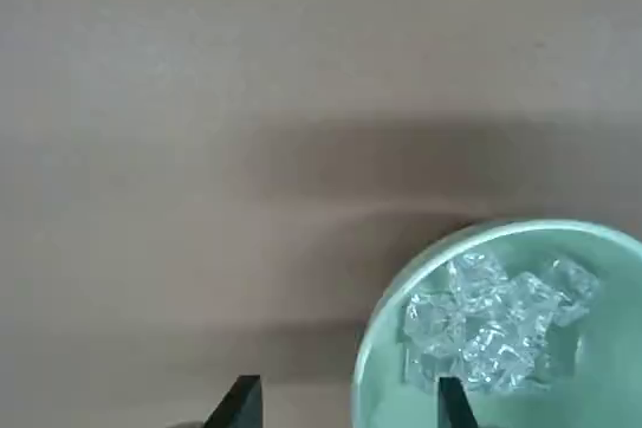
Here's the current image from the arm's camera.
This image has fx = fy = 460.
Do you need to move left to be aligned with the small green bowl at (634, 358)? No.
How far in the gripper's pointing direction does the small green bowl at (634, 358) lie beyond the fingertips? 1.5 centimeters in the pointing direction.
